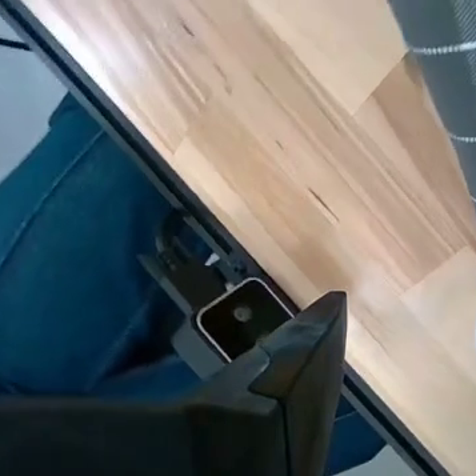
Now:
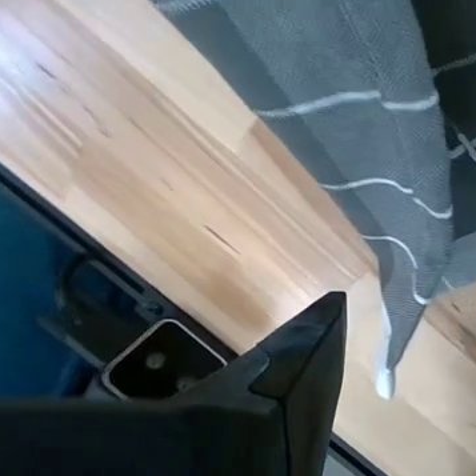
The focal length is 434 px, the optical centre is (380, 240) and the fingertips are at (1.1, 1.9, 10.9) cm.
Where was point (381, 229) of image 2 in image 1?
out of view
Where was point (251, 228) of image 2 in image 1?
[354, 192]
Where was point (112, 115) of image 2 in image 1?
[239, 72]
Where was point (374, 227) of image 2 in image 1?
out of view
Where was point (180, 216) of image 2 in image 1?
[284, 177]
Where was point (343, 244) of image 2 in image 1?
[445, 215]
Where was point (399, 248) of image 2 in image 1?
out of view
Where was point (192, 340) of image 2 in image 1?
[274, 300]
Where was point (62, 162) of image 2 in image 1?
[181, 116]
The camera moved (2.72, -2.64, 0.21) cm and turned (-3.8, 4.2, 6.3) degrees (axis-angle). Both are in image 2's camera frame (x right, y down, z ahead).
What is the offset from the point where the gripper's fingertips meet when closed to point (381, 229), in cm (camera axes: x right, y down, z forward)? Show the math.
In image 1: out of view, so can't triangulate
Estimated depth ~ 15.2 cm
Right of the camera = (x - centre x) * depth / focal length = (381 - 380) * 15.2 / 434 = 0.0 cm
Down from the camera = (y - centre y) * depth / focal length = (229 - 240) * 15.2 / 434 = -0.4 cm
From the fingertips = (right, down, depth) - fingertips = (0.0, -0.4, 15.2) - (1.1, 1.9, 10.9) = (-1.1, -2.3, 4.3) cm
Between the fingers? no
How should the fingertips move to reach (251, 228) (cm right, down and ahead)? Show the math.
In image 1: (354, 192)
Lens distortion: small
With the camera's turn undone = (354, 192) rotated by (3.8, -4.2, -6.3) degrees = (315, 167)
Shift in x = 315 - 251 = 64 px
Pixels from centre = 315 - 380 = -65 px
Depth = (focal length * move right - pixels from centre * move ahead) / shift = (434 * 2.72 - (-65) * 0.21) / 64 = (1180.48 - (-13.65)) / 64 = 1194.13 / 64 = 18.7 cm
Right of the camera = (x - centre x) * depth / focal length = (251 - 380) * 18.7 / 434 = -5.6 cm
Down from the camera = (y - centre y) * depth / focal length = (228 - 240) * 18.7 / 434 = -0.5 cm
From the fingertips = (right, down, depth) - fingertips = (-5.6, -0.5, 18.7) - (1.1, 1.9, 10.9) = (-6.7, -2.4, 7.8) cm
Between the fingers? no
